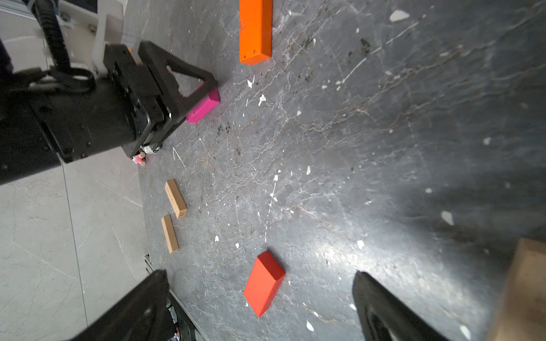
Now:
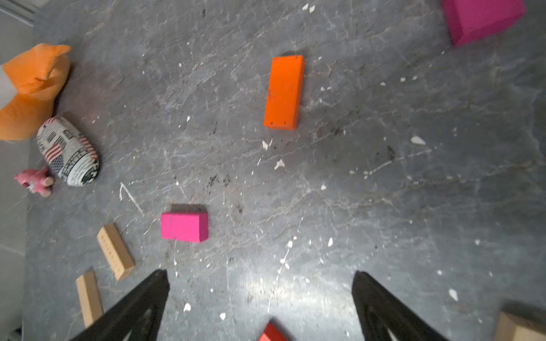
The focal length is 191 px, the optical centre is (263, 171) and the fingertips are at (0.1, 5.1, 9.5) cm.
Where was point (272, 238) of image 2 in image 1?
[263, 174]
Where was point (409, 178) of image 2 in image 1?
[389, 73]
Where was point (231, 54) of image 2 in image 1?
[218, 1]
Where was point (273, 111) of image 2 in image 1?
[245, 44]
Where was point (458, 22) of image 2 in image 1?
out of view
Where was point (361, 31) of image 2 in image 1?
out of view
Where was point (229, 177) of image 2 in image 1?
[228, 124]
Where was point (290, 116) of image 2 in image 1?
[258, 42]
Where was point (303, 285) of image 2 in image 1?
[288, 216]
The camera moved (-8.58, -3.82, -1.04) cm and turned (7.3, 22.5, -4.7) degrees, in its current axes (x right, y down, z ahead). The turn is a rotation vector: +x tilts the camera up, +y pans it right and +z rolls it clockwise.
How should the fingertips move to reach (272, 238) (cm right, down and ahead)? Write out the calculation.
In image 1: (263, 174)
Lens distortion: small
Without the rotation = (263, 174) rotated by (-7.3, -22.5, 4.7) degrees = (182, 197)
Parallax in x = 182 - 272 = -90 px
Pixels from centre = 182 - 263 = -81 px
Depth = (focal length * move right - pixels from centre * move ahead) / parallax = (191 * (-8.58) - (-81) * (-1.04)) / (-90) = (-1638.78 - 84.24) / (-90) = -1723.02 / (-90) = 19.1 cm
Right of the camera ~ 1.0 cm
Down from the camera ~ 6.3 cm
From the fingertips = (right, down, depth) - fingertips = (1.0, 6.3, 19.1) - (0.1, 5.1, 9.5) = (0.9, 1.2, 9.6) cm
Between the fingers? no
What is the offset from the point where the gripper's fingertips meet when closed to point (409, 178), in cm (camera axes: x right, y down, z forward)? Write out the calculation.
In image 1: (389, 73)
Lens distortion: small
Without the rotation = (389, 73) rotated by (-7.3, -22.5, 4.7) degrees = (302, 120)
Parallax in x = 302 - 409 = -107 px
Pixels from centre = 302 - 263 = 39 px
Depth = (focal length * move right - pixels from centre * move ahead) / parallax = (191 * (-8.58) - 39 * (-1.04)) / (-107) = (-1638.78 - (-40.56)) / (-107) = -1598.22 / (-107) = 14.9 cm
Right of the camera = (x - centre x) * depth / focal length = (409 - 263) * 14.9 / 191 = 11.4 cm
Down from the camera = (y - centre y) * depth / focal length = (178 - 171) * 14.9 / 191 = 0.5 cm
From the fingertips = (right, down, depth) - fingertips = (11.4, 0.5, 14.9) - (0.1, 5.1, 9.5) = (11.3, -4.6, 5.4) cm
Between the fingers? no
